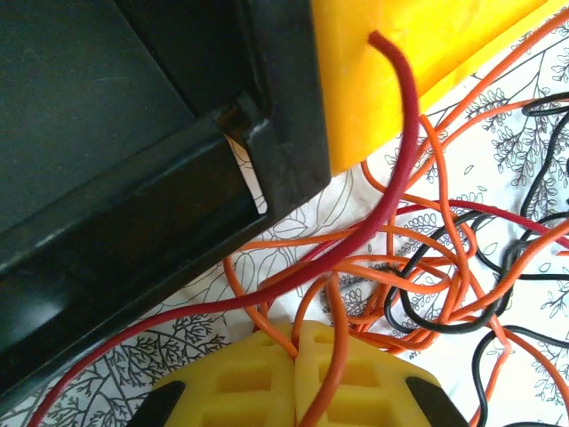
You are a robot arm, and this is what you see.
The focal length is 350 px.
depth to the black bin at x=134, y=178: 4.4 centimeters
distance between the black bin at x=134, y=178 and the point at x=360, y=376: 5.9 centimeters
the point at x=503, y=247 depth (from camera): 11.5 centimeters
measured depth of the point at x=392, y=84: 5.4 centimeters
